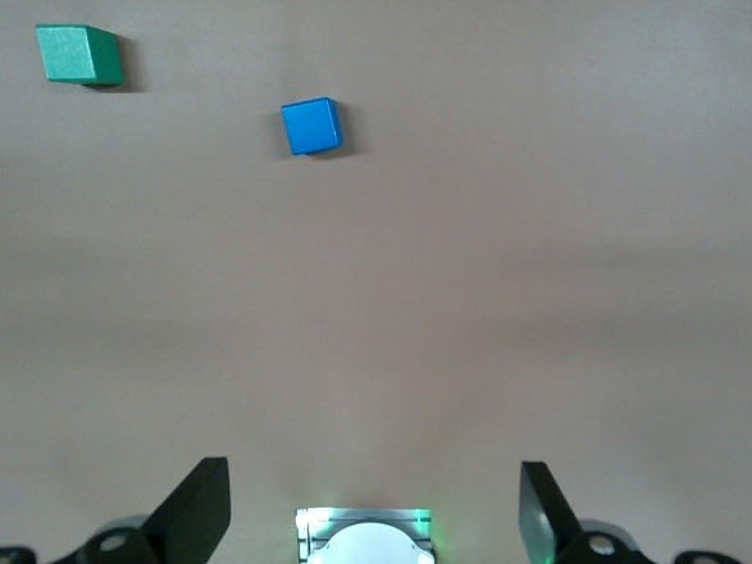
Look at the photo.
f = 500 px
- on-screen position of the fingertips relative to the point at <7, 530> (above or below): Above.
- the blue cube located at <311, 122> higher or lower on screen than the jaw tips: Higher.
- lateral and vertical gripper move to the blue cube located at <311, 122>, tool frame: Left by 0.089m, then up by 0.191m.
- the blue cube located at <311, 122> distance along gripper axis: 0.366m.
